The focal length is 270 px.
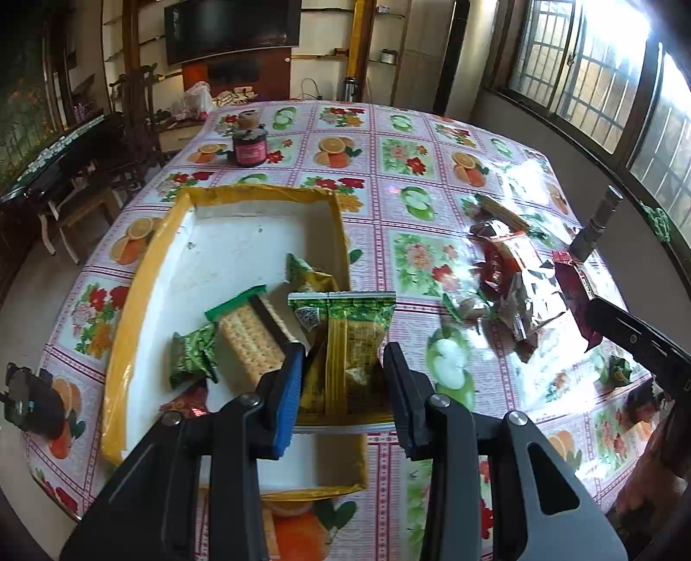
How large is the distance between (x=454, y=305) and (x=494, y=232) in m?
0.15

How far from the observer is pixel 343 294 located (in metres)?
0.12

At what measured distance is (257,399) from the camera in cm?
7.7

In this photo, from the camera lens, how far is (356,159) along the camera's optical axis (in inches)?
16.52

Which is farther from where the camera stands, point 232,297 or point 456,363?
point 232,297

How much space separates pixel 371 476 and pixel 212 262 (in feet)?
0.83

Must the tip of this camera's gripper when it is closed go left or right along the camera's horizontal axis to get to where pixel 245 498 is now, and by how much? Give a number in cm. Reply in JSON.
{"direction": "left", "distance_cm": 2.1}

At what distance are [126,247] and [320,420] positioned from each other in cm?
32.8

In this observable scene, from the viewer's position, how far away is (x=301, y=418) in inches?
3.98

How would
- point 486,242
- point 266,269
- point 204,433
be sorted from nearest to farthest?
point 204,433 → point 266,269 → point 486,242

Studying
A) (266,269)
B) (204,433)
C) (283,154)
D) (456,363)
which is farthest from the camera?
(283,154)

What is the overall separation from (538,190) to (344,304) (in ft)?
1.80

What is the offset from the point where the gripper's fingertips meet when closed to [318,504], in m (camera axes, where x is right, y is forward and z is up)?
(-0.017, 0.007, -0.119)

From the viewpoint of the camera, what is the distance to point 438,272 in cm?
28.4

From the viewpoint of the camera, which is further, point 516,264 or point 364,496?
point 516,264

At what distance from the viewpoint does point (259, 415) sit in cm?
7.4

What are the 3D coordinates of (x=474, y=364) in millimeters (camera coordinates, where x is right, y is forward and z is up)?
(122, 218, -74)

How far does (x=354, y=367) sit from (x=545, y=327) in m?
0.28

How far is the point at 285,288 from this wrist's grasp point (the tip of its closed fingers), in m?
0.14

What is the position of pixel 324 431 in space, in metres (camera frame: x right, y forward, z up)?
(-0.008, 0.102, -0.063)

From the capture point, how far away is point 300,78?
5.862 feet

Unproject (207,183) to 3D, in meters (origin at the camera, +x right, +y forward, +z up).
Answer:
(-0.211, 0.355, 0.159)

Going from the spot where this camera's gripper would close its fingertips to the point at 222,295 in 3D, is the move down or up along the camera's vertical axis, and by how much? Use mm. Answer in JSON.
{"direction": "up", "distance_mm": 24}

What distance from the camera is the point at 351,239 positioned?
0.989 ft

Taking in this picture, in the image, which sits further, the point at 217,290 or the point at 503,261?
the point at 503,261

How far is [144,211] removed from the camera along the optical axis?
30.1 cm

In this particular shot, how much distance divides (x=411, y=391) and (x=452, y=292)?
0.682 feet
